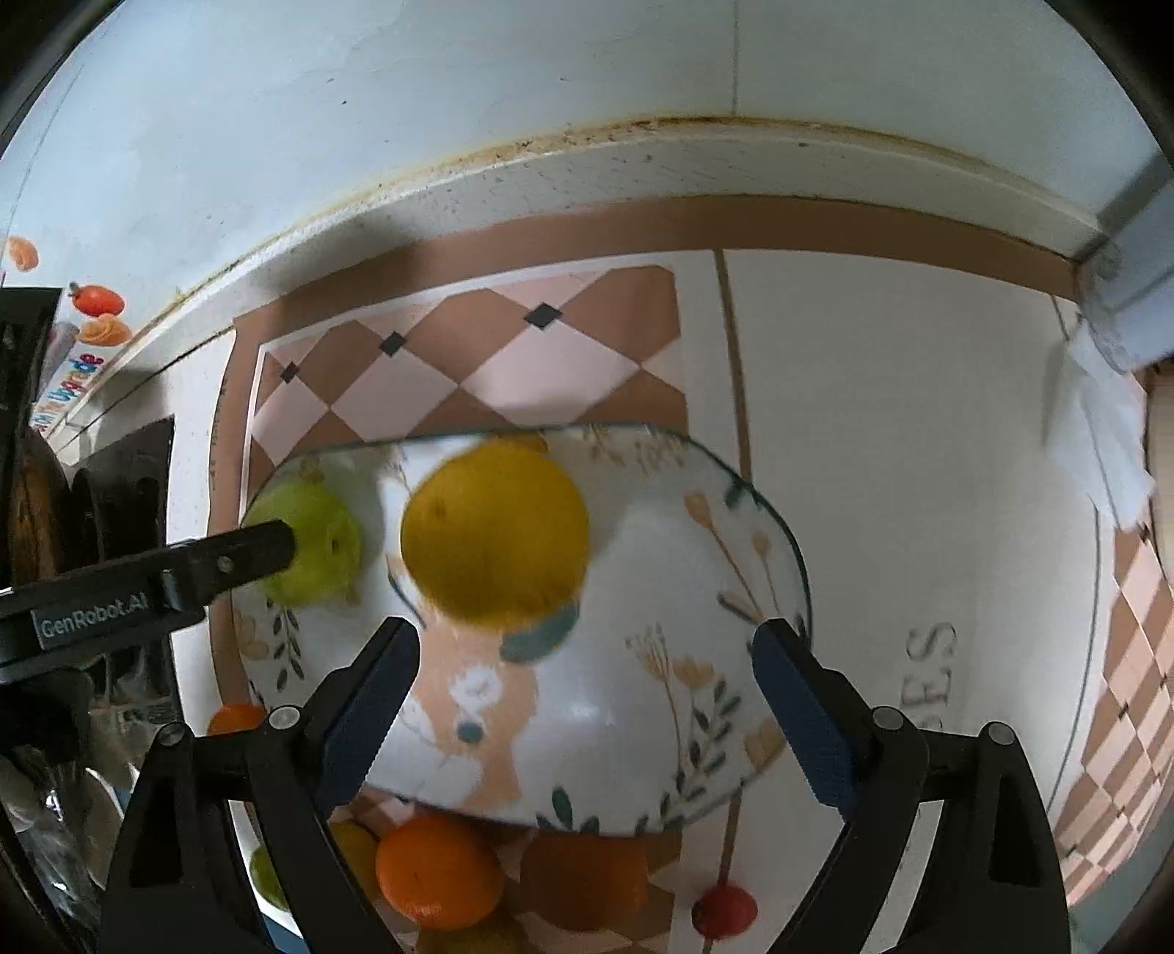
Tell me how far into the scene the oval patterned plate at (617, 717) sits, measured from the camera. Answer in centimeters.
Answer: around 16.4 centimeters
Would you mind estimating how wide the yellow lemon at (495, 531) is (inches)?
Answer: around 2.3 inches
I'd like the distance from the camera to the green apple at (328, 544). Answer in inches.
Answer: around 6.3 inches
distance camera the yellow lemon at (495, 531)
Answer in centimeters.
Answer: around 12.4 centimeters
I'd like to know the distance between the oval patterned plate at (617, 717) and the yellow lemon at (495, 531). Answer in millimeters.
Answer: around 95 millimeters
